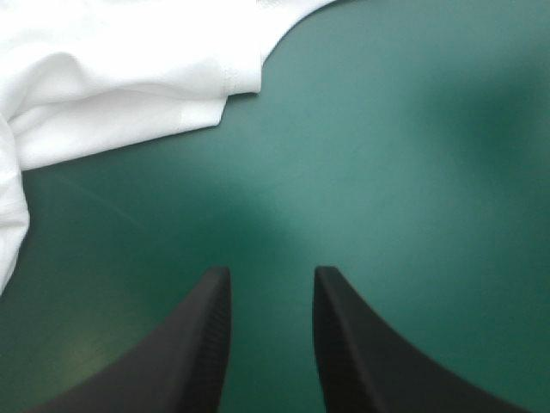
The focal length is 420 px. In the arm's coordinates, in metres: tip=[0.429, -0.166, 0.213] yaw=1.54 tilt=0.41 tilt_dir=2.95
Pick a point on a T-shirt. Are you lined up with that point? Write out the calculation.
T-shirt: at (121, 77)
Where the gripper would land: (259, 246)
Offset right in the image ≈ -0.070 m
Offset up in the image ≈ 0.093 m
Image right, in the arm's axes = (cos(yaw), sin(yaw)) = (cos(1.54), sin(1.54)) = (0.031, 1.000)
Image up, in the arm's axes = (-sin(yaw), cos(yaw)) = (-1.000, 0.031)
Move = offset right × image right + offset up × image up = -0.070 × (0.031, 1.000) + 0.093 × (-1.000, 0.031) = (-0.095, -0.067) m
Goal = tip + move = (0.429, -0.166) + (-0.095, -0.067) = (0.334, -0.233) m
Length of the move = √((-0.095)² + (-0.067)²) = 0.116 m
Lined up (within 0.02 m)? 0.116 ≥ 0.02, so no
